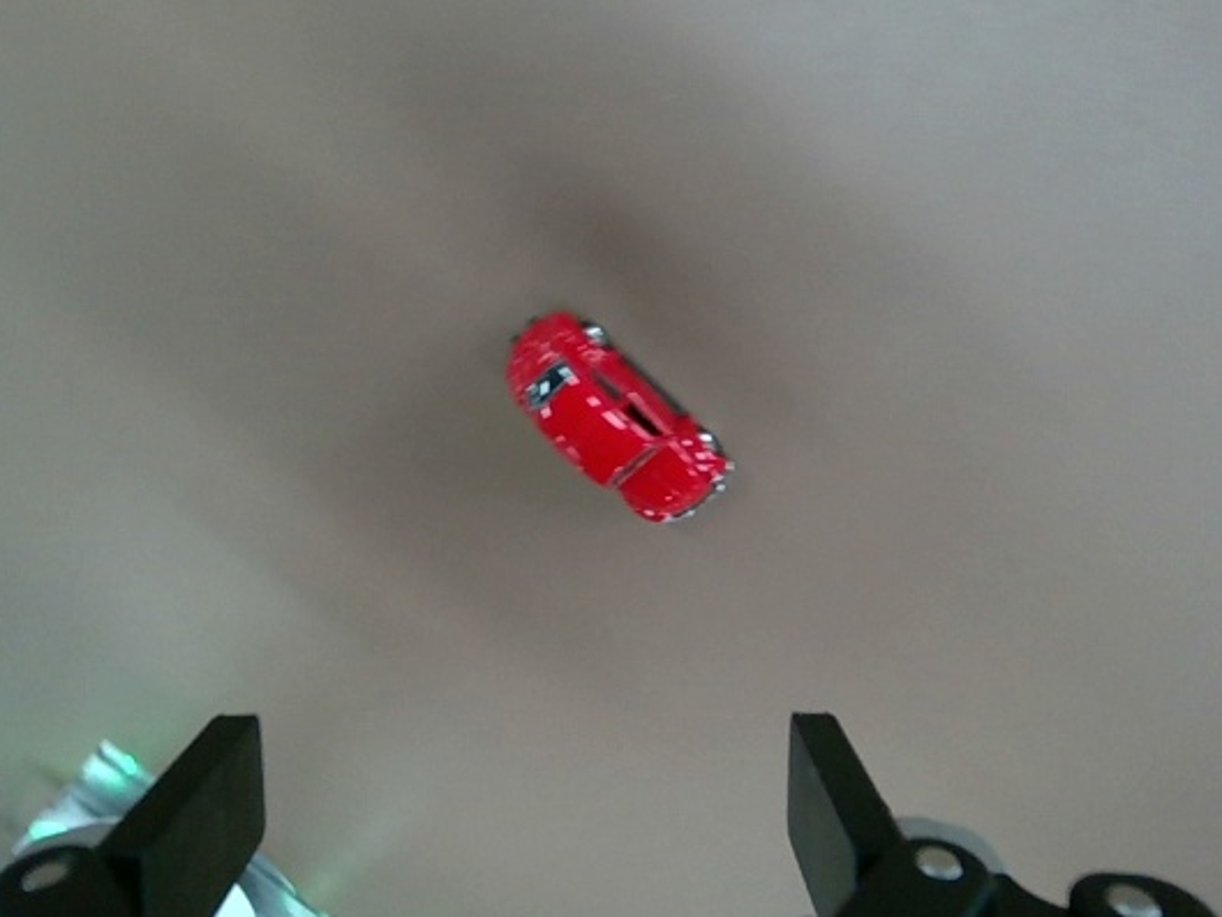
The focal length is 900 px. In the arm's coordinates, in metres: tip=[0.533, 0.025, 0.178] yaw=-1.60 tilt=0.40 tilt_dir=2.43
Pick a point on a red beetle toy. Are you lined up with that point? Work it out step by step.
Red beetle toy: pixel (615, 423)
Where the gripper would land: (683, 374)
Offset right in the picture ≈ -0.017 m
Offset up in the picture ≈ -0.004 m
Picture right, in the arm's axes = (cos(yaw), sin(yaw)) = (cos(-1.60), sin(-1.60)) = (-0.029, -1.000)
Picture up, in the arm's axes = (-sin(yaw), cos(yaw)) = (1.000, -0.029)
Move = offset right × picture right + offset up × picture up = -0.017 × (-0.029, -1.000) + (-0.004) × (1.000, -0.029) = (-0.004, 0.017) m
New position = tip + move = (0.533, 0.025) + (-0.004, 0.017) = (0.529, 0.042) m
Distance to move = √((-0.004)² + 0.017²) = 0.017 m
Lined up (within 0.02 m)? 0.017 < 0.02, so yes
